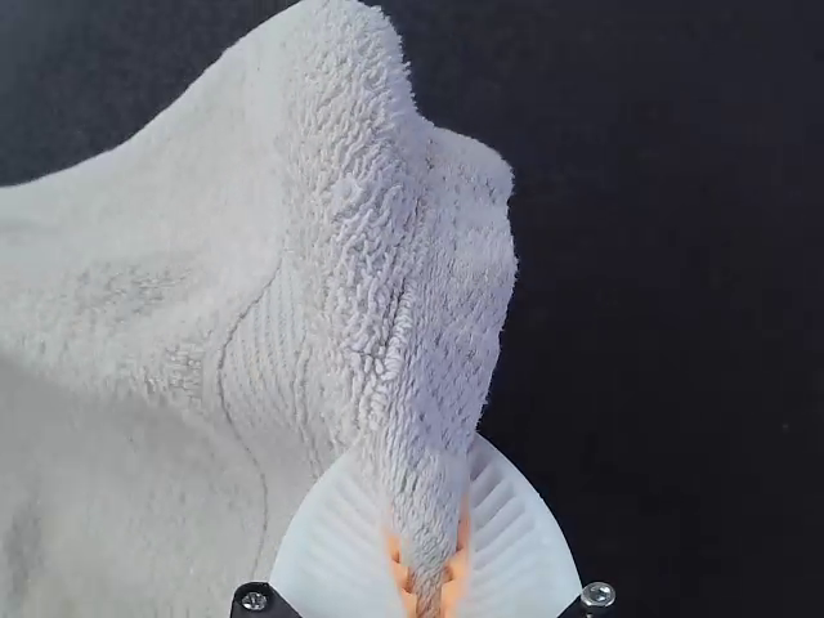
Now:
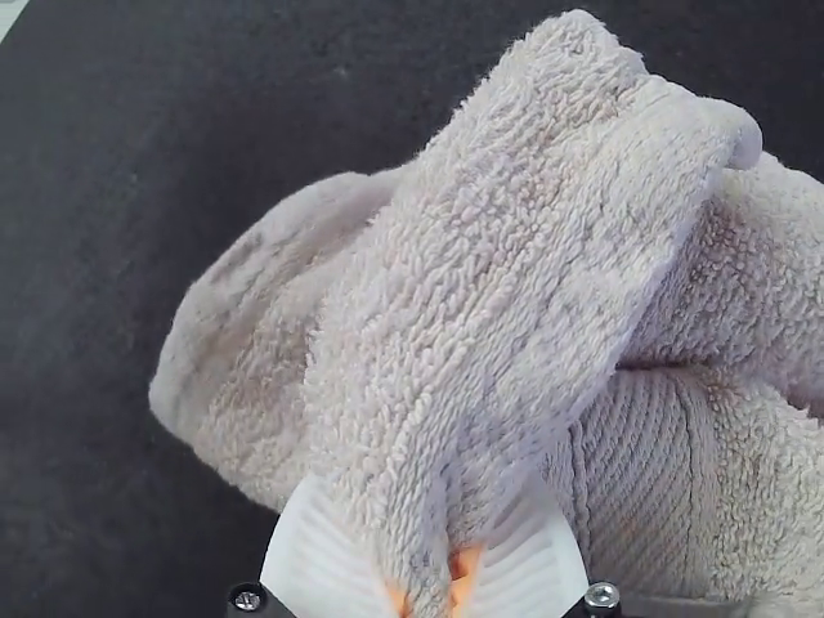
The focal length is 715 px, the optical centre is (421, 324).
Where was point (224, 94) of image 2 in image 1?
out of view
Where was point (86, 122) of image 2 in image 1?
out of view
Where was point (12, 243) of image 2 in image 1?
out of view
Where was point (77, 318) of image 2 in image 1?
out of view
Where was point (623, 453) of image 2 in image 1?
out of view
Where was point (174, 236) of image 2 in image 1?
out of view
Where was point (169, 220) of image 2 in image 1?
out of view
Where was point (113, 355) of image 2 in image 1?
out of view
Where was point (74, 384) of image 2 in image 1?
out of view
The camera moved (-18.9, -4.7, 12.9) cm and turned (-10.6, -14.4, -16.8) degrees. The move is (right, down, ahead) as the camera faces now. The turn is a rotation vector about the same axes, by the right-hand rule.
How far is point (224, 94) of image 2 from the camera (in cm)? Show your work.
In image 1: out of view, so can't triangulate
Estimated depth ≈ 26.3 cm
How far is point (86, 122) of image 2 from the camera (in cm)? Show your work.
In image 1: out of view, so can't triangulate
Estimated depth ≈ 30.0 cm
